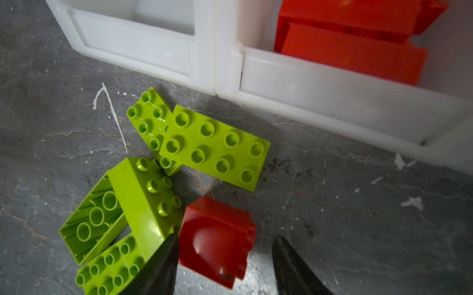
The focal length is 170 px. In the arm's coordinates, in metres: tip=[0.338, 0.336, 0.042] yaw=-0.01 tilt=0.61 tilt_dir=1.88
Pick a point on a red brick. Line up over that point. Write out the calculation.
Red brick: pixel (217, 240)
Spot straight below the gripper: (225, 241)
Offset right in the picture ~ -0.004 m
Offset up in the picture ~ 0.002 m
Picture right, in the arm's axes = (cos(yaw), sin(yaw)) = (cos(-0.01), sin(-0.01)) = (1.000, -0.010)
Picture up, in the arm's axes = (-sin(yaw), cos(yaw)) = (0.010, 1.000)
Move = offset right * picture right + offset up * picture up = -0.004 * (1.000, -0.010) + 0.002 * (0.010, 1.000) = (-0.004, 0.002) m
New position = tip + move = (0.338, 0.336) + (-0.004, 0.002) = (0.334, 0.338) m
Length of the move = sqrt((-0.004)**2 + 0.002**2) = 0.004 m
Already lined up (within 0.02 m)? 0.004 < 0.02, so yes
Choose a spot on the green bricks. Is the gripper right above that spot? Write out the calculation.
Green bricks: pixel (215, 145)
Spot straight below the gripper: (225, 241)
Offset right in the picture ~ -0.007 m
Offset up in the picture ~ 0.053 m
Picture right, in the arm's axes = (cos(yaw), sin(yaw)) = (cos(-0.01), sin(-0.01)) = (1.000, -0.010)
Picture up, in the arm's axes = (-sin(yaw), cos(yaw)) = (0.010, 1.000)
Move = offset right * picture right + offset up * picture up = -0.007 * (1.000, -0.010) + 0.053 * (0.010, 1.000) = (-0.006, 0.053) m
New position = tip + move = (0.338, 0.336) + (-0.006, 0.053) = (0.332, 0.389) m
Length of the move = sqrt((-0.006)**2 + 0.053**2) = 0.053 m
Lined up (within 0.02 m)? 0.053 >= 0.02, so no
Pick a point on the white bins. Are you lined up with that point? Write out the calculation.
White bins: pixel (204, 64)
Spot straight below the gripper: (225, 241)
Offset right in the picture ~ -0.007 m
Offset up in the picture ~ 0.092 m
Picture right, in the arm's axes = (cos(yaw), sin(yaw)) = (cos(-0.01), sin(-0.01)) = (1.000, -0.010)
Picture up, in the arm's axes = (-sin(yaw), cos(yaw)) = (0.010, 1.000)
Move = offset right * picture right + offset up * picture up = -0.007 * (1.000, -0.010) + 0.092 * (0.010, 1.000) = (-0.006, 0.092) m
New position = tip + move = (0.338, 0.336) + (-0.006, 0.092) = (0.332, 0.428) m
Length of the move = sqrt((-0.006)**2 + 0.092**2) = 0.092 m
Lined up (within 0.02 m)? 0.092 >= 0.02, so no
